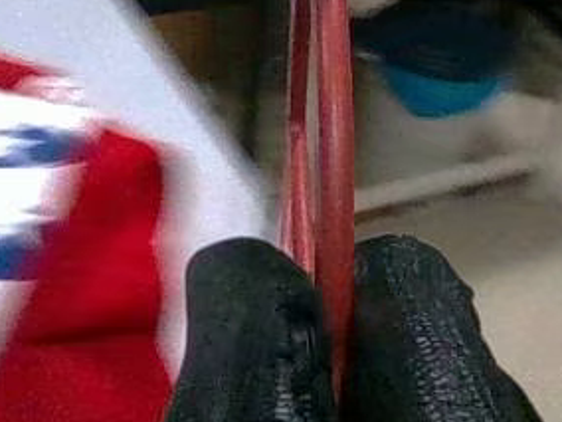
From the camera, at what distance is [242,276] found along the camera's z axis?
7.8cm

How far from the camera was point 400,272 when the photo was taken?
0.082 metres

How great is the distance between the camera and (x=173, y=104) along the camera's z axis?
1.138ft

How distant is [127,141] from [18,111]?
0.099 ft

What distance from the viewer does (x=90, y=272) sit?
185 millimetres

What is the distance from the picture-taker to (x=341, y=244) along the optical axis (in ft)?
0.264

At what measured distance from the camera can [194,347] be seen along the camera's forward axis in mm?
73

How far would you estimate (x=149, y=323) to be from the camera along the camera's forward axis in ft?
0.633

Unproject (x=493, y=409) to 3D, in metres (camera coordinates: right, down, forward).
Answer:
(0.017, 0.016, 0.065)

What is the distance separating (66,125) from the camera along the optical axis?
0.196 m

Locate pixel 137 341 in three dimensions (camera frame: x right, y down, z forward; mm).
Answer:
(-35, 31, 191)

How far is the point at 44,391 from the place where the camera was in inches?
6.57

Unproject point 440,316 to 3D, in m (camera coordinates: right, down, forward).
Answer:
(0.015, 0.010, 0.075)

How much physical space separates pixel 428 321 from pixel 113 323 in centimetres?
12.4
